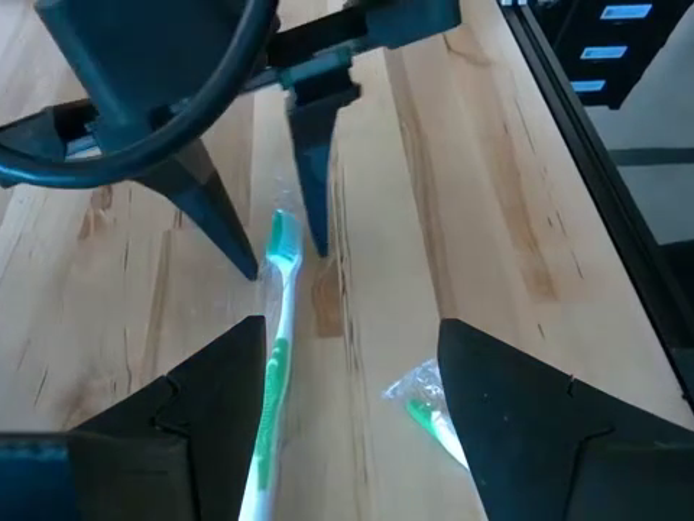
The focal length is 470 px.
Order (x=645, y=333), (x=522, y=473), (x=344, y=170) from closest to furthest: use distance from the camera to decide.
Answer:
(x=522, y=473) < (x=645, y=333) < (x=344, y=170)

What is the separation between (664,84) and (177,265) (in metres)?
1.974

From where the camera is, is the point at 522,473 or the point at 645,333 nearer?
the point at 522,473

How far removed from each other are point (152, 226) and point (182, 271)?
0.034 meters

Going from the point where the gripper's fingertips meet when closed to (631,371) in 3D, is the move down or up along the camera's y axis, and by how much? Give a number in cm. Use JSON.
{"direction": "down", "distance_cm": 2.7}

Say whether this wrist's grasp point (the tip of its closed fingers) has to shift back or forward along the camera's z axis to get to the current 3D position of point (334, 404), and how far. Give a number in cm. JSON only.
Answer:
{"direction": "forward", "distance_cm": 8.2}

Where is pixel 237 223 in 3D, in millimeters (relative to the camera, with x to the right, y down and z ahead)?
(-50, -17, 211)

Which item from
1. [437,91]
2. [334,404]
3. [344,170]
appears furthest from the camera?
[437,91]

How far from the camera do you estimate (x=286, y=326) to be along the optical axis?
0.208 metres

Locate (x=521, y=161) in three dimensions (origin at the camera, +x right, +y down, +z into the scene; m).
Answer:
(0.098, -0.056, 0.273)

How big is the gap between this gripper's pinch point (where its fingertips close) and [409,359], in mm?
100

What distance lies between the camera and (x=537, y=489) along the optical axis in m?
0.071

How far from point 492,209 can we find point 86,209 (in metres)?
0.217

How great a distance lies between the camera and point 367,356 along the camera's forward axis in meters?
0.204

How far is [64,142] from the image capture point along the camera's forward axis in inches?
6.31

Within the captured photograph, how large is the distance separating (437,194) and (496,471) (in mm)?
189

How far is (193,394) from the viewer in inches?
2.63

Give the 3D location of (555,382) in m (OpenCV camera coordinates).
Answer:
(0.033, 0.019, 0.076)

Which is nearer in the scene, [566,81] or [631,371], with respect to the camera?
[631,371]

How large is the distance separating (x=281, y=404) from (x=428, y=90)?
0.715 ft

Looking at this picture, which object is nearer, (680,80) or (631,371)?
(631,371)

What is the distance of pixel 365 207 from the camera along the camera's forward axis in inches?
9.81

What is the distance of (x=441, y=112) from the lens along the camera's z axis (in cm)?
29.3

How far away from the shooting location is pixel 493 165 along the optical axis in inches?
10.62

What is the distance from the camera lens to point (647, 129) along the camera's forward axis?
5.099ft

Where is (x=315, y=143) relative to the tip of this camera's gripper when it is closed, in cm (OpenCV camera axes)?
(-1.4, -6.6, 7.7)

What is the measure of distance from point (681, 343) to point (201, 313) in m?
0.212
